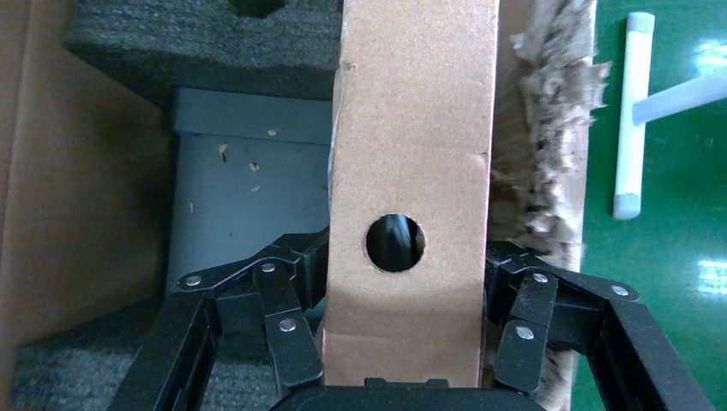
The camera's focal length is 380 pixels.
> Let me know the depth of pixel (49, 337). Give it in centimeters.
28.8 cm.
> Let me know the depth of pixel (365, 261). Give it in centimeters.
12.2 cm.
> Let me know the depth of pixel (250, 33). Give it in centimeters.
27.6 cm.
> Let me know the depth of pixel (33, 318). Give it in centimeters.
27.9 cm.
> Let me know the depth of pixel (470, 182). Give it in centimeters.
12.0 cm.
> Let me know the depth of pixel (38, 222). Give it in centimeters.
27.6 cm.
